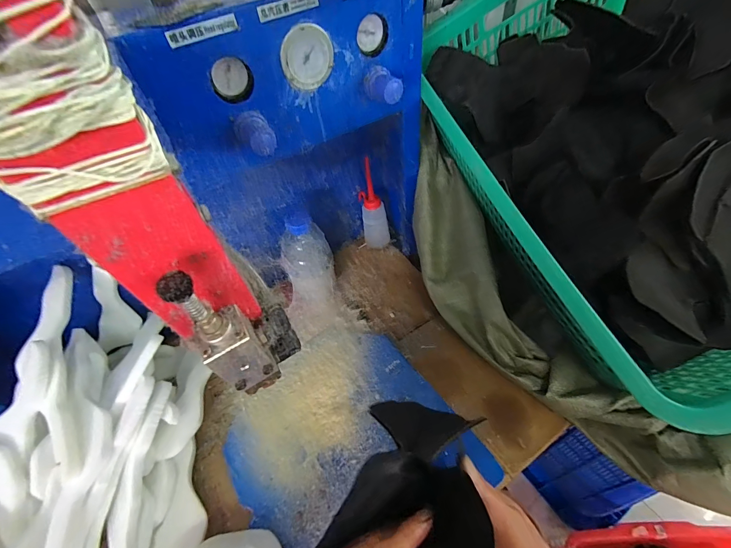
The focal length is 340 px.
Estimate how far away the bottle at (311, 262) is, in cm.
58.0
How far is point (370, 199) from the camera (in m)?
0.62
